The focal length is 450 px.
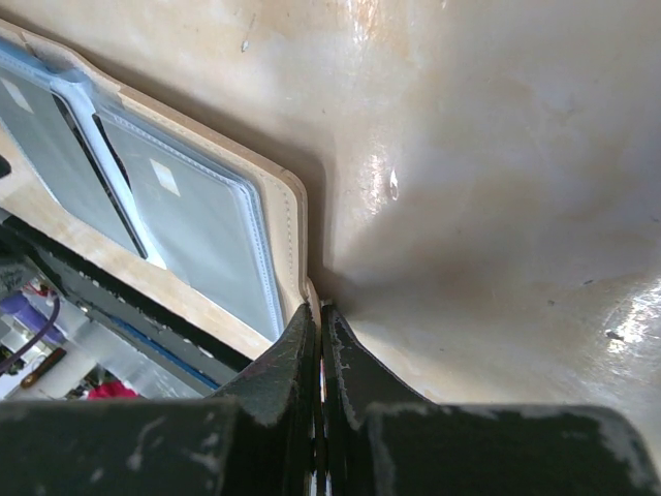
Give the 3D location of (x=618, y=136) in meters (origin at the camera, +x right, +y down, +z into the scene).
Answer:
(0.040, -0.015, 0.061)

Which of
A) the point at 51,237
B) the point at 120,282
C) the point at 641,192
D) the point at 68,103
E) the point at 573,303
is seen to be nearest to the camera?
the point at 641,192

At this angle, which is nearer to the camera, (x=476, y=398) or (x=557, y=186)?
(x=557, y=186)

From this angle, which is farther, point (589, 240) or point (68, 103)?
point (68, 103)

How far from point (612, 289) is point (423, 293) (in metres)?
0.04

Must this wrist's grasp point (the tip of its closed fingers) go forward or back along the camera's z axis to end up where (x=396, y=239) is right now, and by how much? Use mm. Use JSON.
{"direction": "back", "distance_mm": 45}

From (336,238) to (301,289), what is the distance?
0.99 inches

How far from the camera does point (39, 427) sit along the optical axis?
0.105ft

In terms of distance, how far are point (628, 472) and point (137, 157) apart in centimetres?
13.4

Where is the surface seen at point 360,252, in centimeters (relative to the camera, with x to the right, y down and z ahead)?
(0.8, 0.1, 11.6)

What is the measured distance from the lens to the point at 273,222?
4.59 inches

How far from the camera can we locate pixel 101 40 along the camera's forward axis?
0.381 feet

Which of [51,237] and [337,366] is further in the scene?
[51,237]

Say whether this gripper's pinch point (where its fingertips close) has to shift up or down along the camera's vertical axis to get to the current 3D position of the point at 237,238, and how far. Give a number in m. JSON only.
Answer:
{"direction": "up", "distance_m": 0.024}

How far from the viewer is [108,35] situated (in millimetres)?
113

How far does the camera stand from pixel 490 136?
0.07 metres

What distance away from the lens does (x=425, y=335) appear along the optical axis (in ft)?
0.41

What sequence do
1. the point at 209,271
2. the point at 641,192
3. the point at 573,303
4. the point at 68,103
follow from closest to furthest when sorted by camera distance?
the point at 641,192 → the point at 573,303 → the point at 68,103 → the point at 209,271

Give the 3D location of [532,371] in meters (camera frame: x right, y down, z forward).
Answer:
(0.050, 0.030, 0.109)

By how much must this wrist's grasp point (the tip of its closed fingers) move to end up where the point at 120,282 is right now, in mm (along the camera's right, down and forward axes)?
(-151, 4, 178)

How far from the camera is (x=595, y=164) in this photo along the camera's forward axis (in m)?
0.07

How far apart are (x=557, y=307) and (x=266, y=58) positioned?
7.6 centimetres

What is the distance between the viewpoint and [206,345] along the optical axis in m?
0.30

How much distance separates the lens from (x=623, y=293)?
0.08 metres

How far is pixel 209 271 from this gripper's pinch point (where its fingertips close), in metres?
0.05

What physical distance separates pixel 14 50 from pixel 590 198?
0.523ft

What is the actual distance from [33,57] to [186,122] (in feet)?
0.20
